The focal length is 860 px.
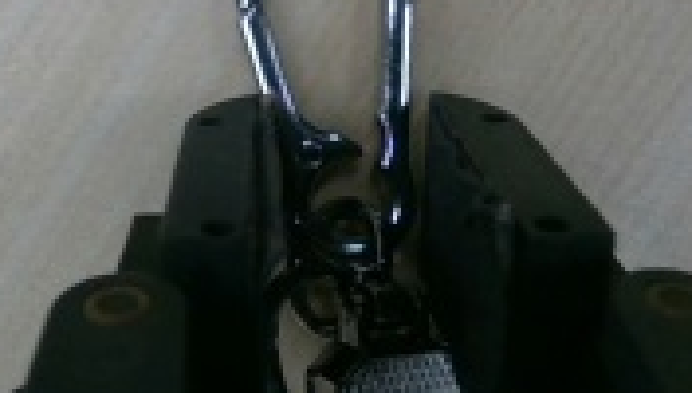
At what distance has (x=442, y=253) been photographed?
0.287 feet

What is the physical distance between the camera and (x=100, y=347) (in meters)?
0.063

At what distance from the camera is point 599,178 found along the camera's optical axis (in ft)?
0.373

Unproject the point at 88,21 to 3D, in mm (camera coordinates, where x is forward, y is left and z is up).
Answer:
(104, 33, 22)

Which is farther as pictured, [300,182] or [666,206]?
[666,206]

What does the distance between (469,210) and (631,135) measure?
0.042 meters

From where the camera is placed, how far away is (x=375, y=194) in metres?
0.095

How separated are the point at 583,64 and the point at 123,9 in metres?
0.059

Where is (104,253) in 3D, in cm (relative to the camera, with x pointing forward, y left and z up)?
(11.1, 3.2, -0.7)

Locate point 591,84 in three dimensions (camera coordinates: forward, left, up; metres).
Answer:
(0.111, -0.031, 0.015)

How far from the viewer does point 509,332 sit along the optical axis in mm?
73

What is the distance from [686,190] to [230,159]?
6.5 centimetres

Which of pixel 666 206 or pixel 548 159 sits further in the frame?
pixel 666 206

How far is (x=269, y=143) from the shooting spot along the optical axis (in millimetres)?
89

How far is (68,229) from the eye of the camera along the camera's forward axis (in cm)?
11.0

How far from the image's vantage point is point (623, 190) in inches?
4.50

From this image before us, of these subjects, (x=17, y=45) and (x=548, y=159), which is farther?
(x=17, y=45)

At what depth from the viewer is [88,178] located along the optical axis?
4.29 inches

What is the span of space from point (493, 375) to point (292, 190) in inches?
1.16

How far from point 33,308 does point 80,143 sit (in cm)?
2.3

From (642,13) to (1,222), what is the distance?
0.087 m
